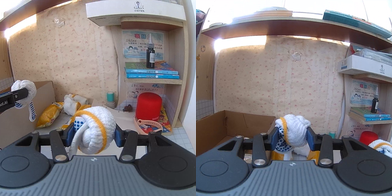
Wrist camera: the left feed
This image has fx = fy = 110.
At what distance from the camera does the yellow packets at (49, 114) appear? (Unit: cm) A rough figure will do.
It's about 33 centimeters away.
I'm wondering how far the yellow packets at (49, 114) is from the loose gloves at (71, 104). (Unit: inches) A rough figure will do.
Approximately 3 inches.
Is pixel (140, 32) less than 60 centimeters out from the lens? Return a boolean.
true
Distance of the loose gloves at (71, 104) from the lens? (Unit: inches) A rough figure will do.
Around 14 inches.
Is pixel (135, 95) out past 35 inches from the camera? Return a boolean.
false
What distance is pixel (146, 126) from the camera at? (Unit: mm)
283 millimeters.
